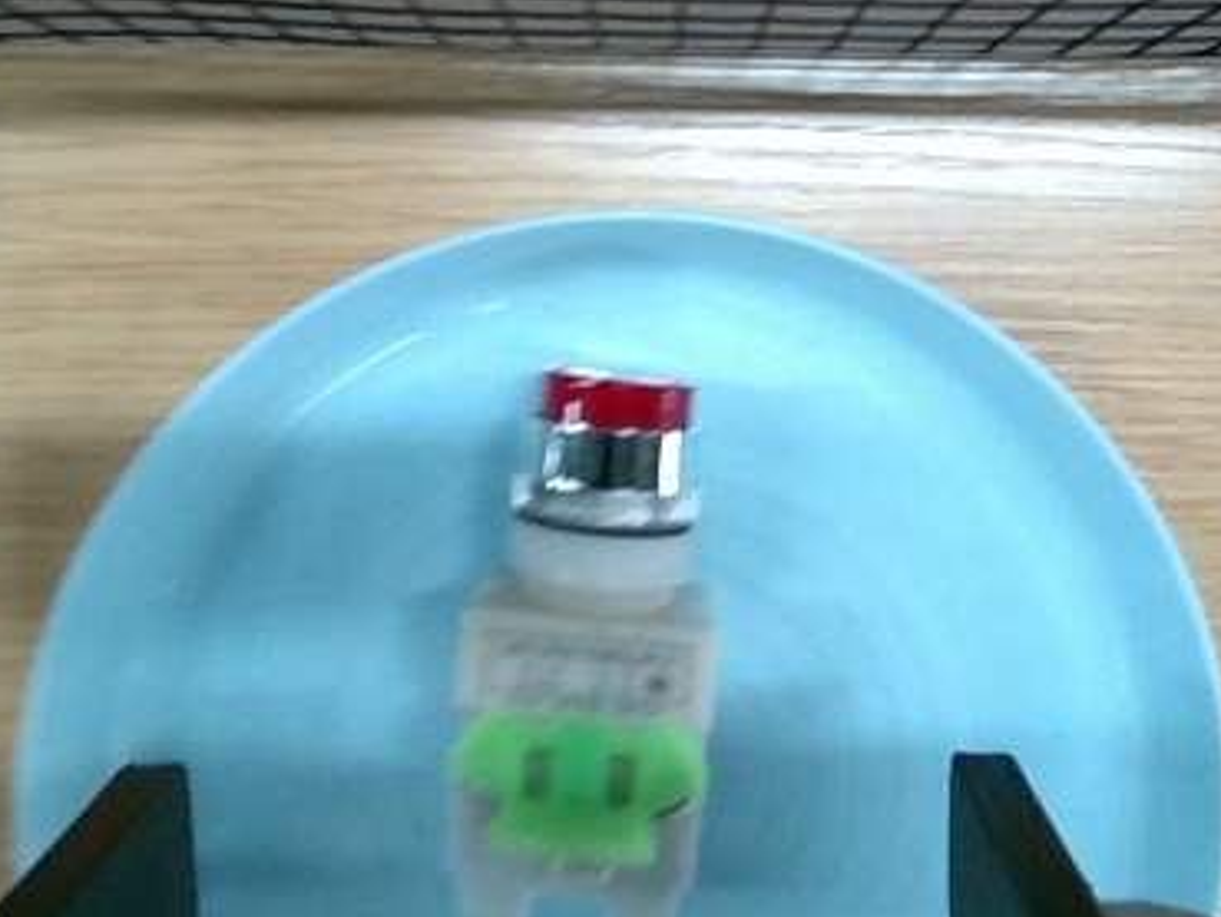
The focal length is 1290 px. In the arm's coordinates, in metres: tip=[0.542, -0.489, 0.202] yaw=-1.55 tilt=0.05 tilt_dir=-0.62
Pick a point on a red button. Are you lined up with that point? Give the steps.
Red button: at (593, 637)
Going straight down, the gripper lands at: (582, 737)
Offset right in the image ≈ 0.001 m
Offset up in the image ≈ 0.014 m
Image right, in the arm's axes = (cos(yaw), sin(yaw)) = (cos(-1.55), sin(-1.55)) = (0.021, -1.000)
Image up, in the arm's axes = (-sin(yaw), cos(yaw)) = (1.000, 0.021)
Move = offset right * image right + offset up * image up = 0.001 * (0.021, -1.000) + 0.014 * (1.000, 0.021) = (0.014, -0.001) m
Goal = tip + move = (0.542, -0.489) + (0.014, -0.001) = (0.556, -0.490) m
Length of the move = sqrt(0.014^2 + (-0.001)^2) = 0.014 m
Lined up (within 0.02 m)? 0.014 < 0.02, so yes
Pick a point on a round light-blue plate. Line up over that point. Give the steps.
Round light-blue plate: at (951, 551)
Going straight down, the gripper lands at: (582, 737)
Offset right in the image ≈ 0.058 m
Offset up in the image ≈ 0.019 m
Image right, in the arm's axes = (cos(yaw), sin(yaw)) = (cos(-1.55), sin(-1.55)) = (0.021, -1.000)
Image up, in the arm's axes = (-sin(yaw), cos(yaw)) = (1.000, 0.021)
Move = offset right * image right + offset up * image up = 0.058 * (0.021, -1.000) + 0.019 * (1.000, 0.021) = (0.020, -0.058) m
Goal = tip + move = (0.542, -0.489) + (0.020, -0.058) = (0.562, -0.547) m
Length of the move = sqrt(0.020^2 + (-0.058)^2) = 0.061 m
Lined up before the move (within 0.02 m)? 0.061 >= 0.02, so no
